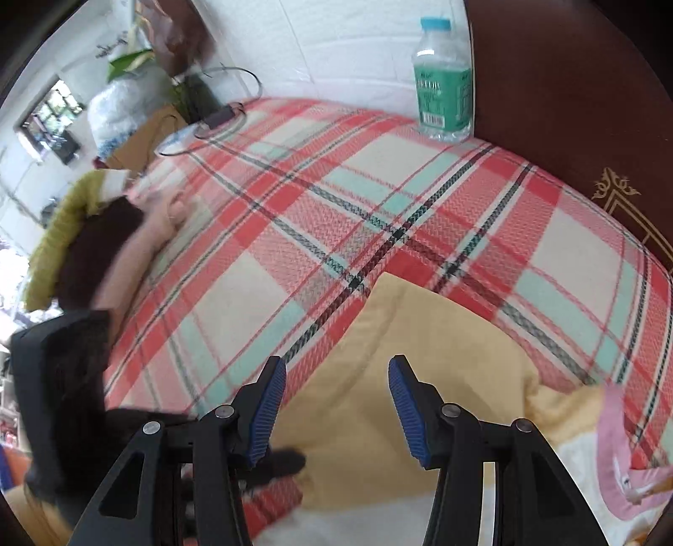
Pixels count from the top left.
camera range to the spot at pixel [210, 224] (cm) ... 27.5
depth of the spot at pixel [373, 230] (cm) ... 19.8
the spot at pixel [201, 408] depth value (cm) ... 17.1
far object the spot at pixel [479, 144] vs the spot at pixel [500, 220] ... spot at pixel [479, 144]
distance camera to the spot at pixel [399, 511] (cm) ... 10.2
